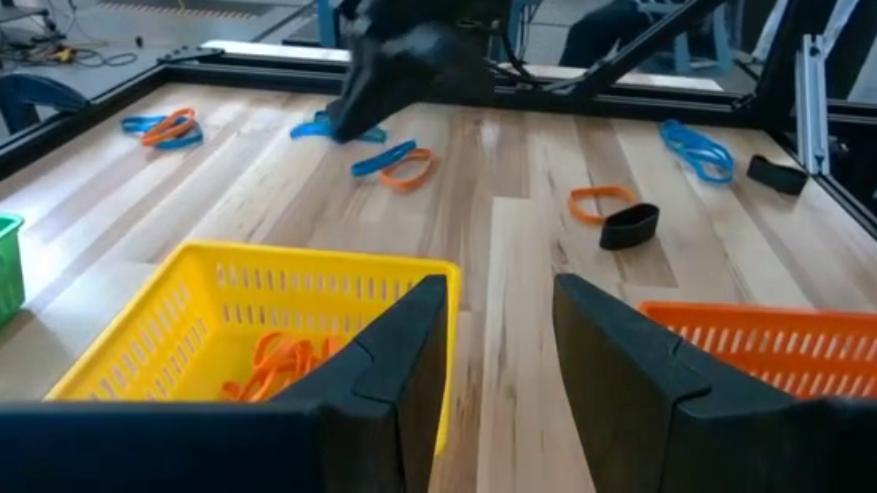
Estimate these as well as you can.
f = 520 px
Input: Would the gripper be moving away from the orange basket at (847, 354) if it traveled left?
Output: Yes.
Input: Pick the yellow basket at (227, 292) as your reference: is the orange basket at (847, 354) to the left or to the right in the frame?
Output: Right.
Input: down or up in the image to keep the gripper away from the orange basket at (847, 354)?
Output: Up.
